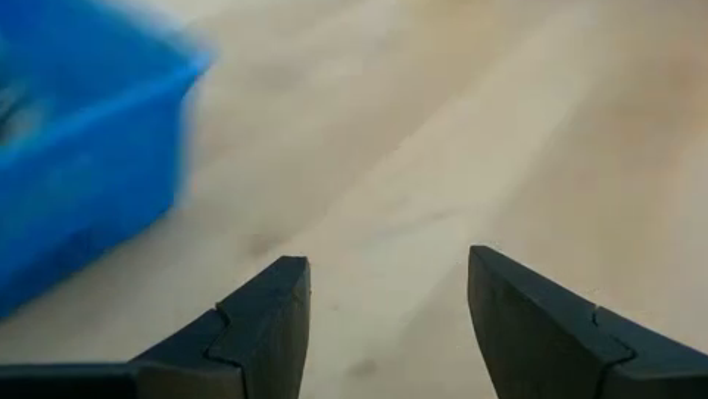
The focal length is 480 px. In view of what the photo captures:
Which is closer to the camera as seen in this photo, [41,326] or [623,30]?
[41,326]

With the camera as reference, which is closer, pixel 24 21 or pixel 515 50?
pixel 24 21

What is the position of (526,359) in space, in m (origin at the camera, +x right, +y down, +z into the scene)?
(0.028, 0.026, 0.080)

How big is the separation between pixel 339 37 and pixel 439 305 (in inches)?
6.69

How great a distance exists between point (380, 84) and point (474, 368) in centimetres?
14.3

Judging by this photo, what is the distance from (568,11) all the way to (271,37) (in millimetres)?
197

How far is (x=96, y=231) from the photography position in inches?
5.66

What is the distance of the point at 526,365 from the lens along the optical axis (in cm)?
8.0

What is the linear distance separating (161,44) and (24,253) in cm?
7.0

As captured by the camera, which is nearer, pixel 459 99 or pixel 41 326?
pixel 41 326

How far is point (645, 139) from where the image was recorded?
0.714 feet

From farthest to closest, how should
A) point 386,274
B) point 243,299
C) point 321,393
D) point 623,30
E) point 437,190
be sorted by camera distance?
point 623,30
point 437,190
point 386,274
point 321,393
point 243,299

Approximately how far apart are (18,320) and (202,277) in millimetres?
51

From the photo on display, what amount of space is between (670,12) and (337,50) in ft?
0.78

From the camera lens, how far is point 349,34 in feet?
0.86

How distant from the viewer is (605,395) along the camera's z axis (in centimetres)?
6.0

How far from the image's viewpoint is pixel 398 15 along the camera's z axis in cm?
28.4

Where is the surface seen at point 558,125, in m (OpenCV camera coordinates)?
(0.094, -0.034, 0.219)

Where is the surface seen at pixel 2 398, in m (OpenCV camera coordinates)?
(-0.027, 0.015, 0.036)

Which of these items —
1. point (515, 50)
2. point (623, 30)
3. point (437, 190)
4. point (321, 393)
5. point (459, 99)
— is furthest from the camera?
point (623, 30)

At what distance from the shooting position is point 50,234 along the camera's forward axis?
131 millimetres

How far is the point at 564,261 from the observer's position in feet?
0.54

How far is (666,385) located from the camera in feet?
0.17
